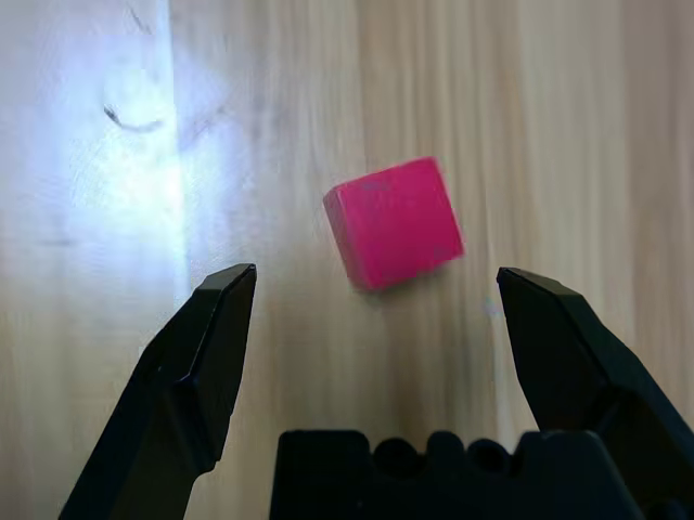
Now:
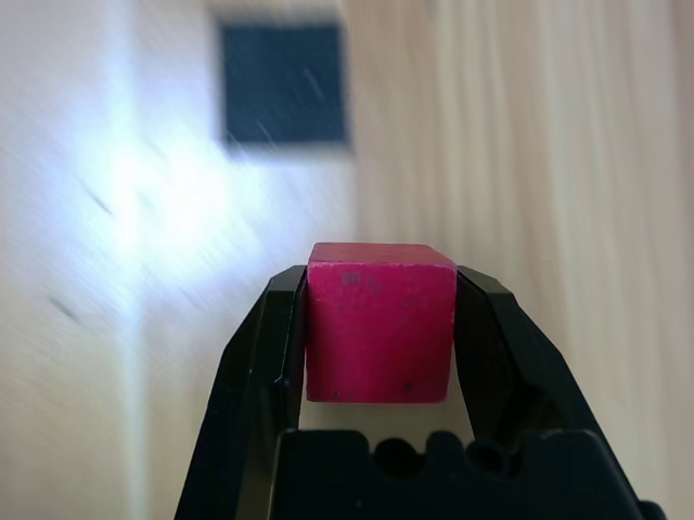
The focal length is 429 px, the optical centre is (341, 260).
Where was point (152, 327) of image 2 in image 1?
[191, 138]
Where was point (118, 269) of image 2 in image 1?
[159, 90]
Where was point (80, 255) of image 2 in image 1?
[126, 77]
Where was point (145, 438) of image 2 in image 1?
[189, 226]
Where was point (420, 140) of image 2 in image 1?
out of view
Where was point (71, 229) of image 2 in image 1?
[116, 55]
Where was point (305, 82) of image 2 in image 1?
out of view
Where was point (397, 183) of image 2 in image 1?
[391, 30]
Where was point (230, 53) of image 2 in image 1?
out of view
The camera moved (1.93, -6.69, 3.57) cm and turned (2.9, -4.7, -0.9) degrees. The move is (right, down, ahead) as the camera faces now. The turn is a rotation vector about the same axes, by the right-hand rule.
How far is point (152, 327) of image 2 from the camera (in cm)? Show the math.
Same point in image 1: (191, 138)
Lens distortion: small
With the camera's turn undone = (191, 138) rotated by (-2.9, 4.7, 0.9) degrees = (233, 162)
Disparity in y = 162 - 327 = -165 px
Pixels from centre = 162 - 260 = -98 px
Depth = (focal length * move down - pixels from centre * move ahead) / disparity = (429 * (-6.69) - (-98) * 3.57) / (-165) = (-2870.01 - (-349.86)) / (-165) = -2520.15 / (-165) = 15.3 cm
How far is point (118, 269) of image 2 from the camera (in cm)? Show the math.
Same point in image 1: (159, 90)
Lens distortion: small
With the camera's turn undone = (159, 90) rotated by (-2.9, 4.7, 0.9) degrees = (204, 117)
Disparity in y = 117 - 269 = -152 px
Pixels from centre = 117 - 260 = -143 px
Depth = (focal length * move down - pixels from centre * move ahead) / disparity = (429 * (-6.69) - (-143) * 3.57) / (-152) = (-2870.01 - (-510.51)) / (-152) = -2359.5 / (-152) = 15.5 cm
